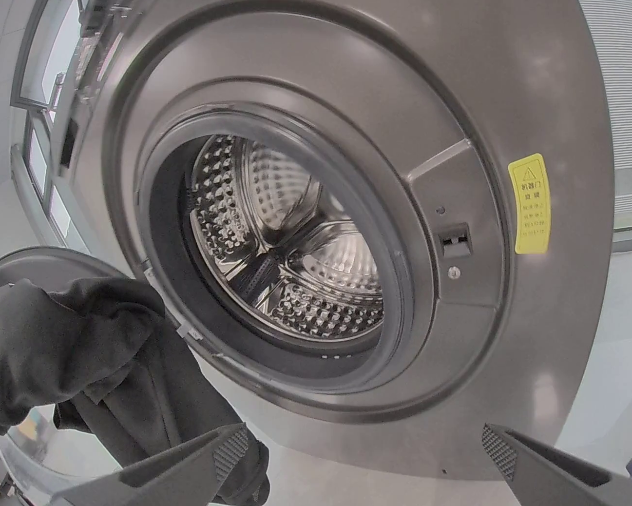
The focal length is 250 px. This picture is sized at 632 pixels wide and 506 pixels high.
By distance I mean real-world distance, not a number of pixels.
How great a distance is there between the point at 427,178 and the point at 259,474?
1.178 feet

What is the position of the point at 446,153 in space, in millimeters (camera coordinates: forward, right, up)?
(121, 66, 55)

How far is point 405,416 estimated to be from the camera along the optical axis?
23.8cm

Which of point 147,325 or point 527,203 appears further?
point 147,325

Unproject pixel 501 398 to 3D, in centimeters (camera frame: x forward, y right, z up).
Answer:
(16.6, 16.7, -12.9)

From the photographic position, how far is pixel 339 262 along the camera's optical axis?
55.3cm

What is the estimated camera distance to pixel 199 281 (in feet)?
1.189

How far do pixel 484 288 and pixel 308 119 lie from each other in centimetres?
15.3

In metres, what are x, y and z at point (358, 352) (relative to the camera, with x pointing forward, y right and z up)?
(0.289, 0.051, -0.121)

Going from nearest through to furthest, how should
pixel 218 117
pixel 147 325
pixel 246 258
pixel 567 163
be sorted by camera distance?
pixel 567 163
pixel 218 117
pixel 147 325
pixel 246 258

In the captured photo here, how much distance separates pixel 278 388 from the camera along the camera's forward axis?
13.86 inches

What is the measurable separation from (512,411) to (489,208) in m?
0.206

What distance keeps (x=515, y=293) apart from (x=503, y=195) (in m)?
0.064

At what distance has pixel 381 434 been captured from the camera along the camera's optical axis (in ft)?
0.922

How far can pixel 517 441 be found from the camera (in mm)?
52

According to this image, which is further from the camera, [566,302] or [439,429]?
[439,429]

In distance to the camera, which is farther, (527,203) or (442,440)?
(442,440)

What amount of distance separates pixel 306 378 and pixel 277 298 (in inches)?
11.78

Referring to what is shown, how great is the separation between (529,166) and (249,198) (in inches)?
22.23

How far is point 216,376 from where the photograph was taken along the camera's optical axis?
41.9 centimetres

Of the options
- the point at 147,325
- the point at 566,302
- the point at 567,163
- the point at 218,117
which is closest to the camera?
the point at 567,163

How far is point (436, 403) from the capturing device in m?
0.206

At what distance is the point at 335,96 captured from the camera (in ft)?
0.449
